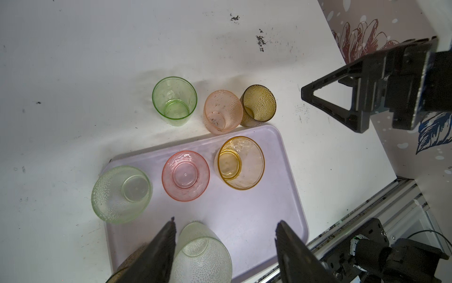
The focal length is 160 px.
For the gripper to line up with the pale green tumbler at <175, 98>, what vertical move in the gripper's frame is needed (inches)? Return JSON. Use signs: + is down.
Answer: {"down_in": -0.2}
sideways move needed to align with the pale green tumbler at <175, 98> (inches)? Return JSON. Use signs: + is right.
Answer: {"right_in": -4.1}
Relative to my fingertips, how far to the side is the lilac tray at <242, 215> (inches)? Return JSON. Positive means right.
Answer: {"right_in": 1.6}
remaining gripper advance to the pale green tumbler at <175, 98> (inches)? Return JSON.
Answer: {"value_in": 11.0}
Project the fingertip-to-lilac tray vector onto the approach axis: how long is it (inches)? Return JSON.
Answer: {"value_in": 6.7}
